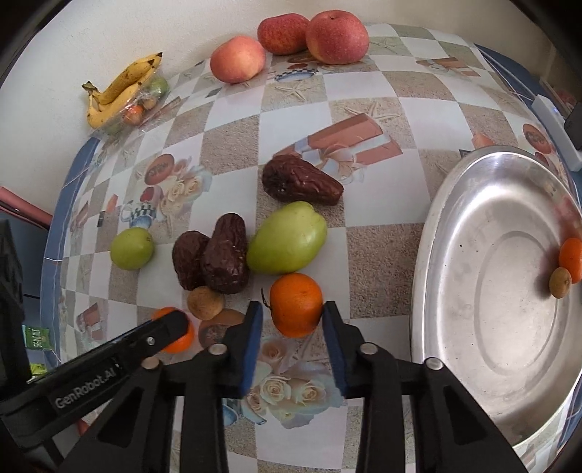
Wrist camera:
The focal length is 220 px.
How wide is the small orange fruit at (295, 296) where the fingers would close on it?
[1] 6 centimetres
[2] 3 centimetres
[2]
the big green pear-shaped fruit at (291, 235) how wide
[1] 5 centimetres
[2] 3 centimetres
[3] 2 centimetres
[1]
The green apple at (132, 247) or the small tan fruit at (204, 302), which one's closer?
[1] the small tan fruit
[2] the green apple
[1]
